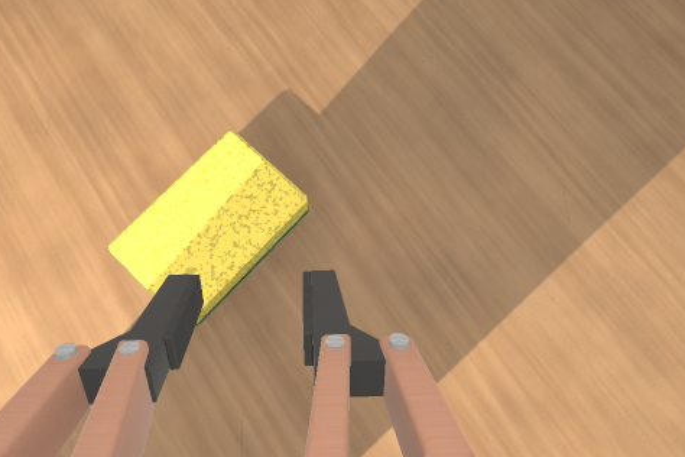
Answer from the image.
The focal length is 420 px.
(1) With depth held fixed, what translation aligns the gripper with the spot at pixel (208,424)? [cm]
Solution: left 3.3 cm, down 10.9 cm
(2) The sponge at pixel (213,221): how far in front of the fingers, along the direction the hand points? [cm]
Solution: about 8.2 cm
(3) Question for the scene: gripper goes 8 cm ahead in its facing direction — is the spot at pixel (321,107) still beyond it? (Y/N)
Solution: Y
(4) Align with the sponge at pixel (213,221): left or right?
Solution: left
